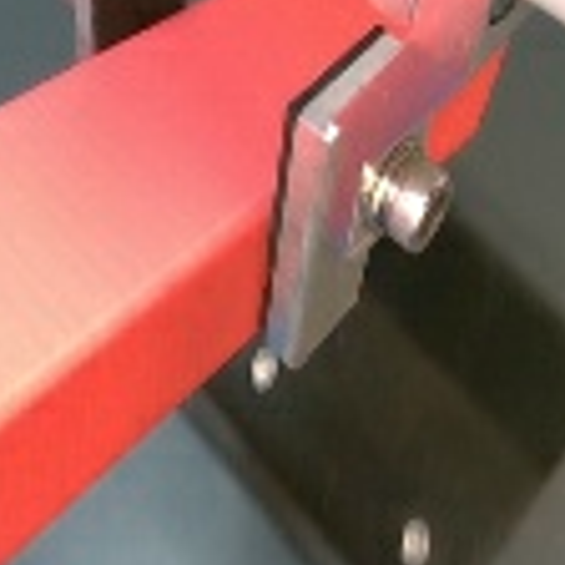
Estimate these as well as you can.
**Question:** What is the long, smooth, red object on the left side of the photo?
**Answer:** It looks like a red bar or beam with flat sides.

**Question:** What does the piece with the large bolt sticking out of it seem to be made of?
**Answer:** It seems to be made of shiny metal.

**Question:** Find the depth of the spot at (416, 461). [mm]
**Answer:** 304 mm

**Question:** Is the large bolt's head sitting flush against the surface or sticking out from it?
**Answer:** The bolt's head is sticking out from the surface.

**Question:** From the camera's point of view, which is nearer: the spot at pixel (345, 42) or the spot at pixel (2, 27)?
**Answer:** the spot at pixel (345, 42)

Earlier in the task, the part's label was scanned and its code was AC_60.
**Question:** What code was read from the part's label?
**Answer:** AC_60

